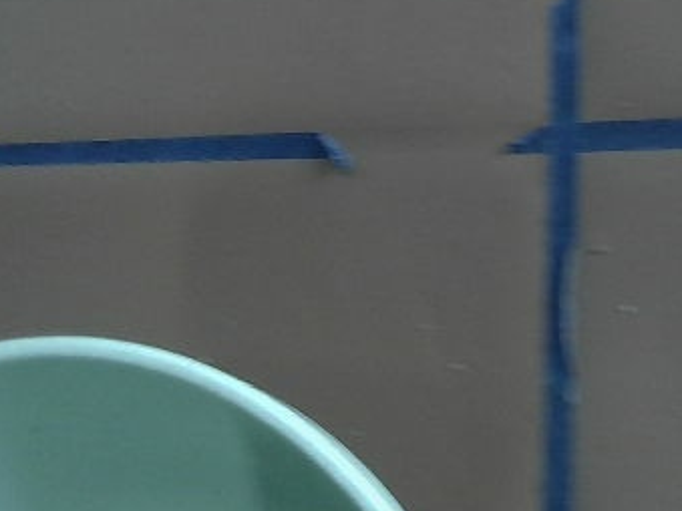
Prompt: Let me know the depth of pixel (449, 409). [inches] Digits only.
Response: 12.2

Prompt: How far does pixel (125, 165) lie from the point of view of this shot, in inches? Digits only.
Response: 15.0

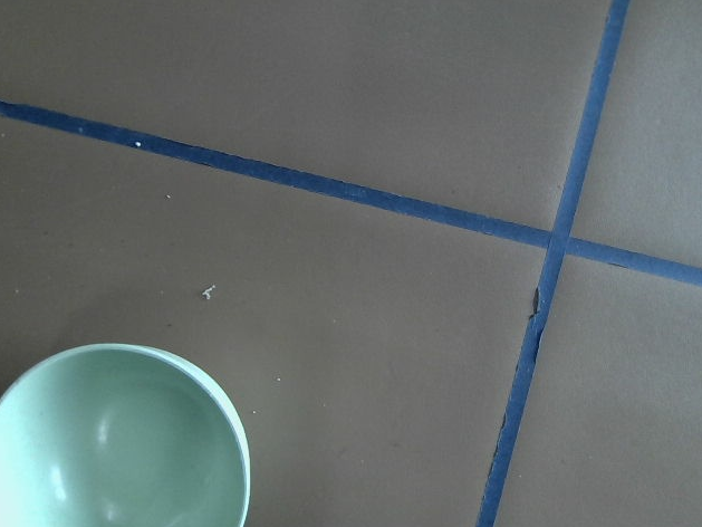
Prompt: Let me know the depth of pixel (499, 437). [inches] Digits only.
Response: 12.0

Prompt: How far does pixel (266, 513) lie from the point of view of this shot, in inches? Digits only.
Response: 12.2

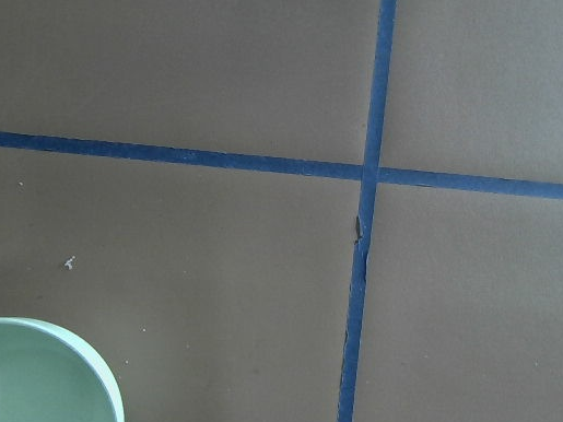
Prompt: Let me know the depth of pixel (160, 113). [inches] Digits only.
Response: 13.0

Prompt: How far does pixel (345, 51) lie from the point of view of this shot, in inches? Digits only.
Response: 13.1

